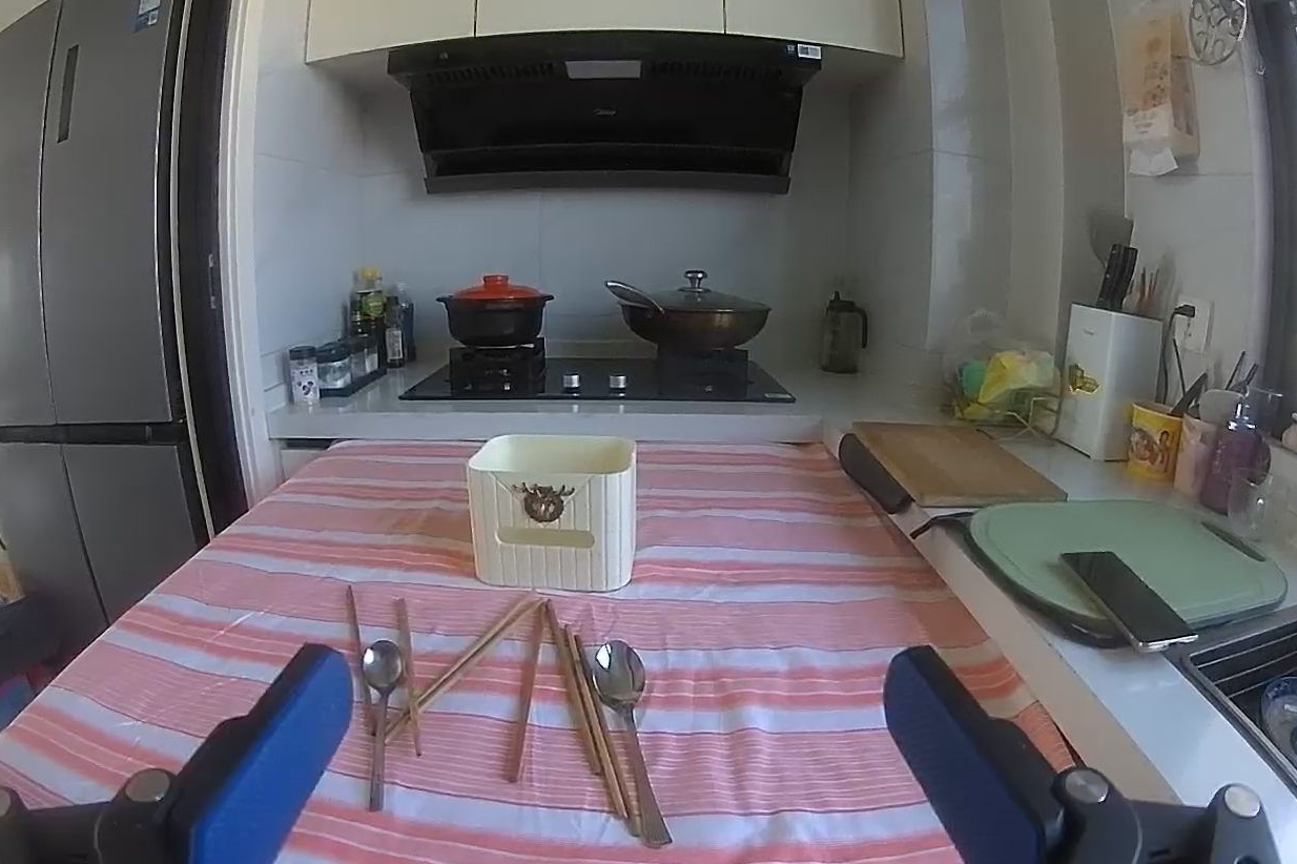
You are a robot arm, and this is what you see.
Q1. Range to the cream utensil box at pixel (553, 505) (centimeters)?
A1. 61.2

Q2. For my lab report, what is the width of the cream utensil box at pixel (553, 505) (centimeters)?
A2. 16.1

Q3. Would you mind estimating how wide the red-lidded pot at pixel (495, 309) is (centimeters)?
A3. 20.2

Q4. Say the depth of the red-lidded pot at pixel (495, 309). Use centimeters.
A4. 128.3

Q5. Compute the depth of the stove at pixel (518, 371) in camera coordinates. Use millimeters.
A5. 1327

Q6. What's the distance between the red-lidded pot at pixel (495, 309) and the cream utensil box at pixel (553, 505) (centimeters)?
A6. 77.8

